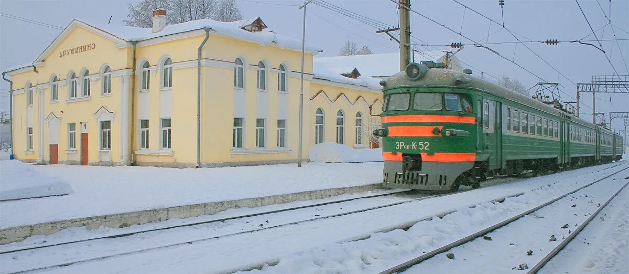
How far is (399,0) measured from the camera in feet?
54.7

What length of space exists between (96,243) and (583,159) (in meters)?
27.7

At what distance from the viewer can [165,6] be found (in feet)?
138

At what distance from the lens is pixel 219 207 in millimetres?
11125

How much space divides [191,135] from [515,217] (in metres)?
15.3

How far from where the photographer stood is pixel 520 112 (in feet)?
54.6

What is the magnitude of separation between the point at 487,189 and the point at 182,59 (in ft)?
47.2

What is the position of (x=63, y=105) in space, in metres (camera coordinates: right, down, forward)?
(-13.88, -1.72, 28.75)

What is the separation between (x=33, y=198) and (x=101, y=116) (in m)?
15.9

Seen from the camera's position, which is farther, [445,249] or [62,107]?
[62,107]

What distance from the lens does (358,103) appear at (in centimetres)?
3347

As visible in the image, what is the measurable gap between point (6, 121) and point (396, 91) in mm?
71134

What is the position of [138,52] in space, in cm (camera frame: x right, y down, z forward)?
(-830, -397, 2458)

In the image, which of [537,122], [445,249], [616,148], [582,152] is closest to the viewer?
[445,249]

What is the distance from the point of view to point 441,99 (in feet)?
43.2

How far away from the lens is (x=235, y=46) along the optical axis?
75.4ft

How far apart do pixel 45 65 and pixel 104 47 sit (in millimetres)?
6767

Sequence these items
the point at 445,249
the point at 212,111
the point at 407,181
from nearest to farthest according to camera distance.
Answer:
the point at 445,249
the point at 407,181
the point at 212,111

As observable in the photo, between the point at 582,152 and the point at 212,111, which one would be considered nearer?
the point at 212,111

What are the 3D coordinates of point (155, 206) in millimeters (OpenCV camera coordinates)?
(-3103, 1349, 10188)

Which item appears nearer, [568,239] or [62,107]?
[568,239]

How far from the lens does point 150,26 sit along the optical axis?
4209cm

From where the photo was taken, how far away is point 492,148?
567 inches
